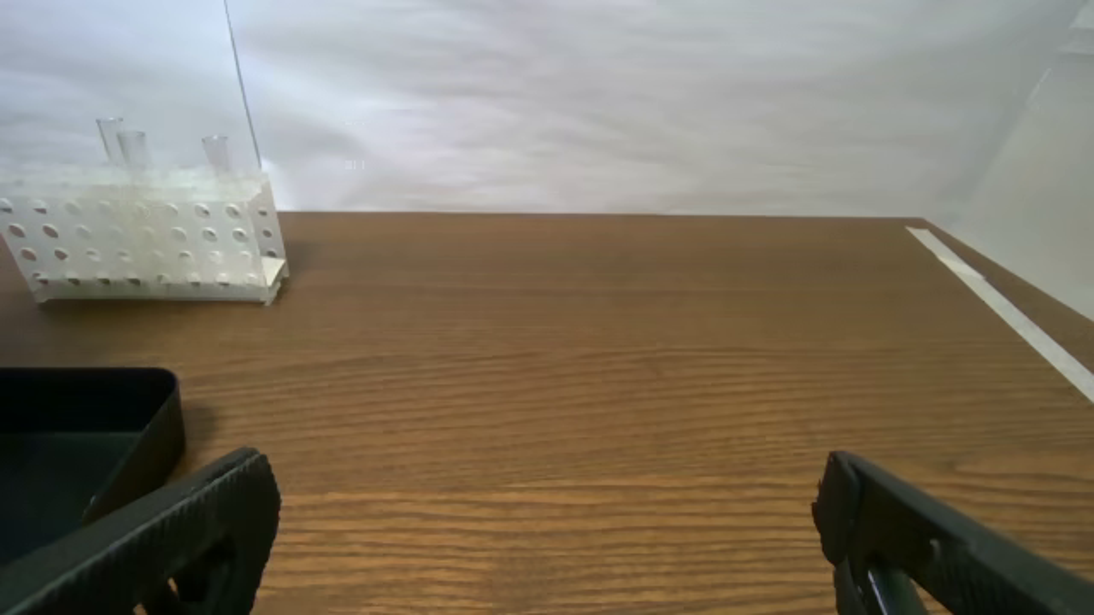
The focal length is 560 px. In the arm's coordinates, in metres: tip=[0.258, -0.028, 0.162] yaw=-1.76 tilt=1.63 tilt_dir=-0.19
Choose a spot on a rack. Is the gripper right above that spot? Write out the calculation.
Rack: at (146, 243)
Going straight down, the gripper lands: below the picture
Gap right in the picture ≈ -0.312 m
Gap up in the picture ≈ 0.290 m
Picture right, in the arm's axes = (cos(yaw), sin(yaw)) = (cos(-1.76), sin(-1.76)) = (-0.188, -0.982)
Picture up, in the arm's axes = (-sin(yaw), cos(yaw)) = (0.982, -0.188)
Move = gap right × picture right + gap up × picture up = -0.312 × (-0.188, -0.982) + 0.290 × (0.982, -0.188) = (0.343, 0.252) m
Goal = tip + move = (0.258, -0.028) + (0.343, 0.252) = (0.601, 0.224) m
Length of the move = √(0.343² + 0.252²) = 0.426 m
Lined up (within 0.02 m)? 0.426 ≥ 0.02, so no
